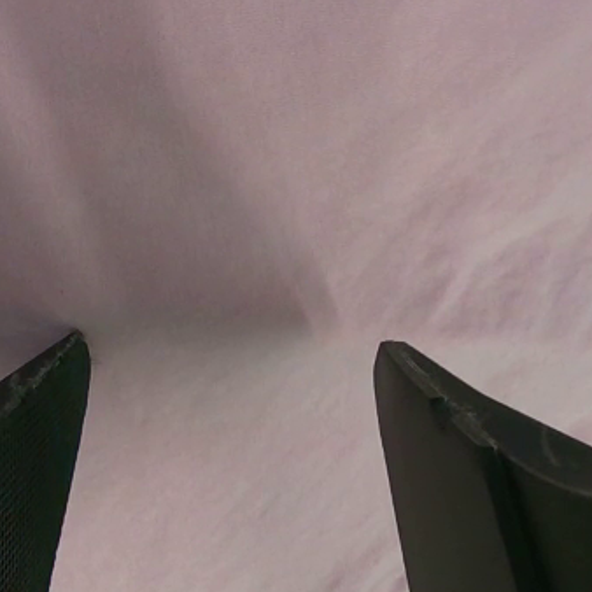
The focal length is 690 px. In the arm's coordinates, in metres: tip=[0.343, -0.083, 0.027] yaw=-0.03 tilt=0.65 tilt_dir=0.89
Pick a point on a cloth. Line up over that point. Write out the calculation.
Cloth: pixel (242, 112)
Where the gripper would land: (206, 321)
Error right in the picture ≈ 0.009 m
Error up in the picture ≈ 0.048 m
Picture right, in the arm's axes = (cos(yaw), sin(yaw)) = (cos(-0.03), sin(-0.03)) = (1.000, -0.030)
Picture up, in the arm's axes = (-sin(yaw), cos(yaw)) = (0.030, 1.000)
Move = error right · picture right + error up · picture up = 0.009 · (1.000, -0.030) + 0.048 · (0.030, 1.000) = (0.010, 0.048) m
Goal = tip + move = (0.343, -0.083) + (0.010, 0.048) = (0.353, -0.035) m
Length of the move = √(0.010² + 0.048²) = 0.049 m
Lined up before the move (within 0.02 m)? 0.049 ≥ 0.02, so no
